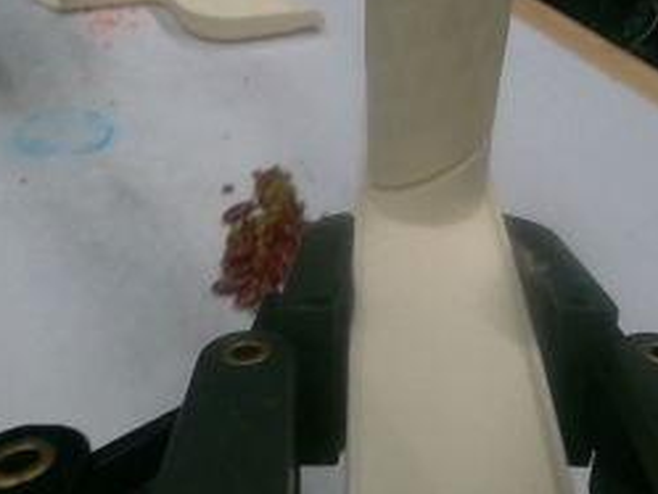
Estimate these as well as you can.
Now find how far the point at 70,249 is from the point at 120,307. (Unit: inches) Answer in JSON.
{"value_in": 1.7}
The point at 70,249 is it farther from camera than the point at 651,389? Answer in JSON.
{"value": true}
How much distance separates the camera from the point at 54,418? (Unit: inches) Answer in JSON.
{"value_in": 8.4}
The point at 455,191 nearer to the lens than the point at 120,307? Answer in JSON.
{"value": true}
What's the camera depth reading for the point at 17,418? (Unit: inches) Answer in JSON.
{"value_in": 8.4}
